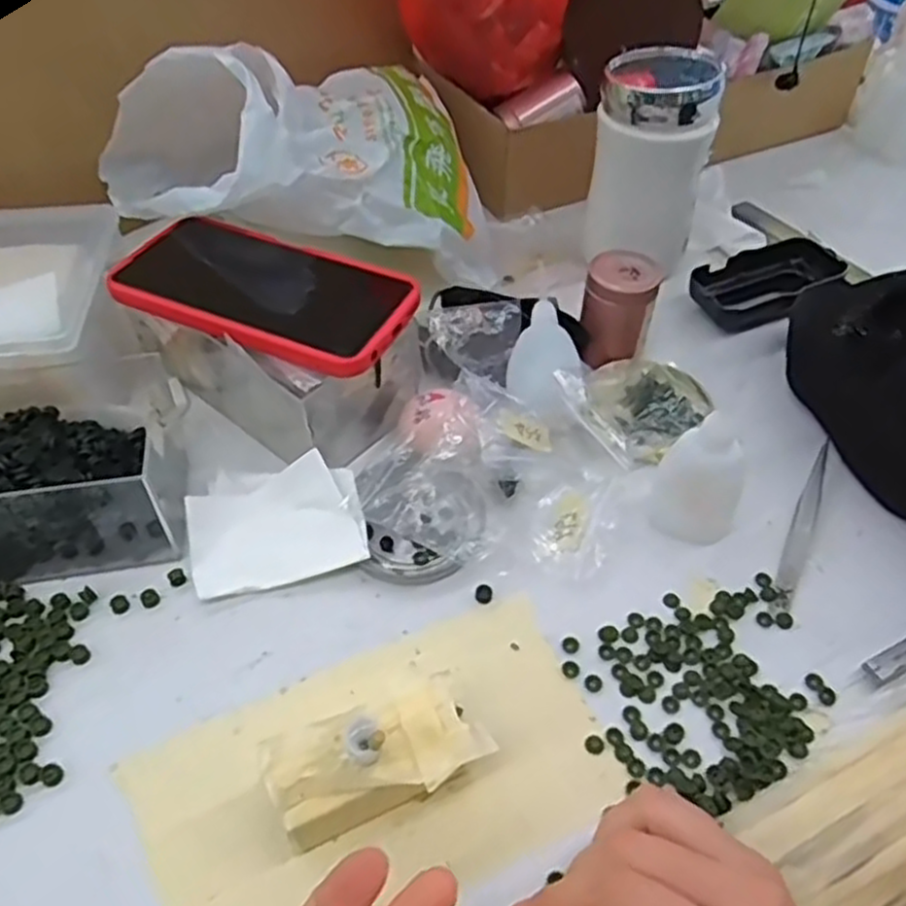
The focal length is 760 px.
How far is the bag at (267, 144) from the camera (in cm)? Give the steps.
Opposite edges: (100, 156), (476, 197)
Physical size ≈ 25.1 cm
Apparent size = √((476 - 100)² + (197 - 156)²) = 378 px
Distance from the camera = focal length · physical size / apparent size = 760 · 25.1 / 378 = 50.5 cm
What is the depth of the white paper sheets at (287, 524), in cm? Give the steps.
Opposite edges: (189, 546), (359, 501)
Physical size ≈ 9.3 cm
Apparent size = √((359 - 189)² + (546 - 501)²) = 176 px
Distance from the camera = focal length · physical size / apparent size = 760 · 9.3 / 176 = 40.2 cm
